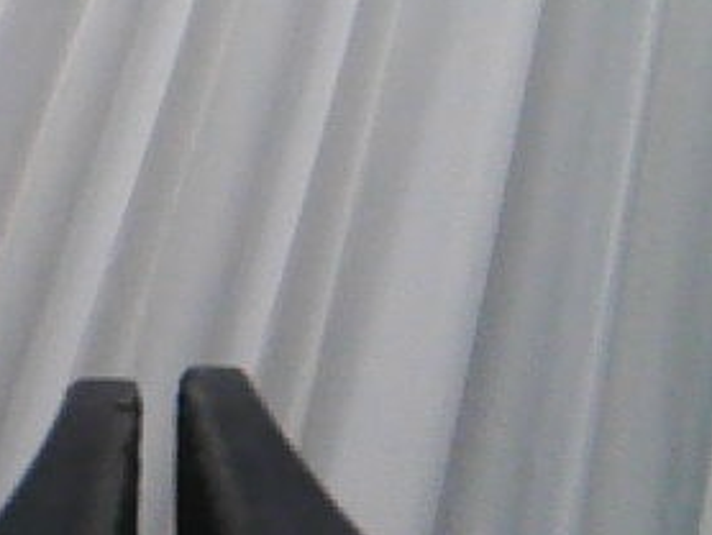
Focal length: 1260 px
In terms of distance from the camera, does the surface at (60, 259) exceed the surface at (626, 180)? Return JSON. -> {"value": false}
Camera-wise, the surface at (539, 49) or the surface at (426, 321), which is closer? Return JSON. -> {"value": "surface at (426, 321)"}
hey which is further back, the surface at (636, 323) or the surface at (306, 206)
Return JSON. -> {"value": "surface at (636, 323)"}
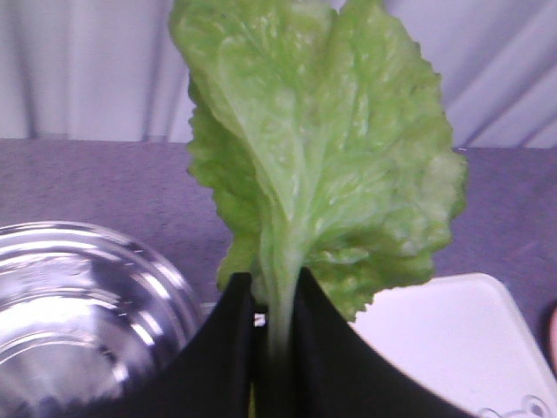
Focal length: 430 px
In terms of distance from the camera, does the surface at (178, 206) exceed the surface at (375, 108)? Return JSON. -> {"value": true}
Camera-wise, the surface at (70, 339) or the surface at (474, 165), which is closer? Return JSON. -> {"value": "surface at (70, 339)"}
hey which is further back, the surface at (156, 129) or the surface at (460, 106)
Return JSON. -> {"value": "surface at (460, 106)"}
